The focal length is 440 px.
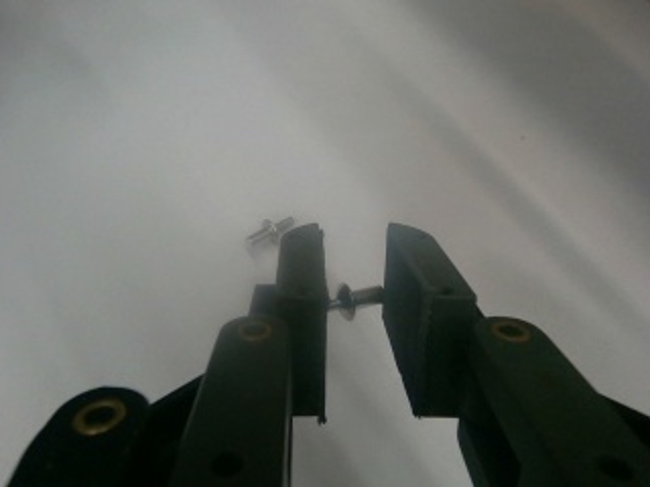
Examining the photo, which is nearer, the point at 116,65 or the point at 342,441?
the point at 342,441

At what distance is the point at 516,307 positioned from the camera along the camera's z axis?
0.146 m

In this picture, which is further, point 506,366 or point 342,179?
point 342,179

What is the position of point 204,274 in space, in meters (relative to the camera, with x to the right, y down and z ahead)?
(-0.043, 0.011, 0.157)

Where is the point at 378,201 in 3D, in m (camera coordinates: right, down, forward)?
(0.019, -0.015, 0.162)

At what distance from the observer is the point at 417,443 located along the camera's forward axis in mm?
135

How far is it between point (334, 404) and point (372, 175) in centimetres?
8.2

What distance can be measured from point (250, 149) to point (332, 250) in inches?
2.09

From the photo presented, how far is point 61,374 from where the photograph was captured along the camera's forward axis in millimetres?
150

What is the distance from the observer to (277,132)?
17.5 cm

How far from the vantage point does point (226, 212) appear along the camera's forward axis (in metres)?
0.165

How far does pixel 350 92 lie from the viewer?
17.8 centimetres

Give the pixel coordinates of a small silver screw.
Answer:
(354, 297)

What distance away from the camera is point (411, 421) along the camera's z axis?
13.8cm

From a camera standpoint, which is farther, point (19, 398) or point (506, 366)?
point (19, 398)

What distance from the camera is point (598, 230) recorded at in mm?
152

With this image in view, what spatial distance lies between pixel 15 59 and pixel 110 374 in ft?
0.506

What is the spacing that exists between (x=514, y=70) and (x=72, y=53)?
7.53 inches
